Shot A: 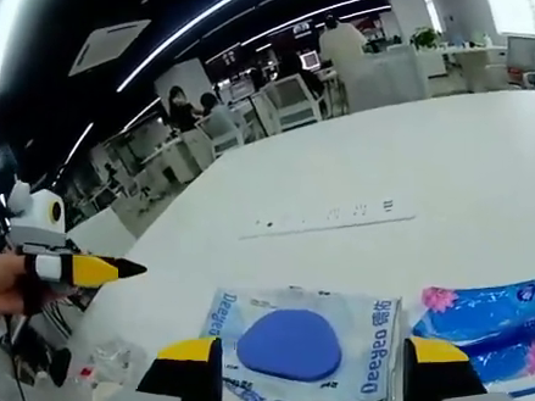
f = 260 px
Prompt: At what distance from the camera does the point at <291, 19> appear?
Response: 4250 mm

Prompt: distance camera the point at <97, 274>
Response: 177 mm

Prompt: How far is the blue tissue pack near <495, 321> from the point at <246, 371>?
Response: 232 mm

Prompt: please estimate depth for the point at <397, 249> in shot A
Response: 266 mm

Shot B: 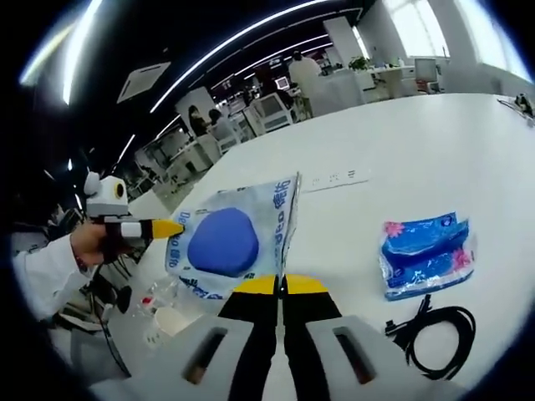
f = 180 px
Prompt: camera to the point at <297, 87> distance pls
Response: 2335 mm

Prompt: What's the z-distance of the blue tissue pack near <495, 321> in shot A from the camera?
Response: 127 mm

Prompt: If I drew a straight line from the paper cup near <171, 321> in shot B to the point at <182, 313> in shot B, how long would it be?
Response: 60 mm

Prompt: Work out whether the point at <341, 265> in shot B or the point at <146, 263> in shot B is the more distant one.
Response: the point at <146, 263> in shot B

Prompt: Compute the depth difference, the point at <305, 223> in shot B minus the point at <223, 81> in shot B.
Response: -2516 mm

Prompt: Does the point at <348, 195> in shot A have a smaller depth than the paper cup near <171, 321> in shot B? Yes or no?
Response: no

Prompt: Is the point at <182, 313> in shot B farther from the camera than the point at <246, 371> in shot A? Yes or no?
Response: yes

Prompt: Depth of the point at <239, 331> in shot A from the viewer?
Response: 259 mm

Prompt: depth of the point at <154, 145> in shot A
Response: 5316 mm

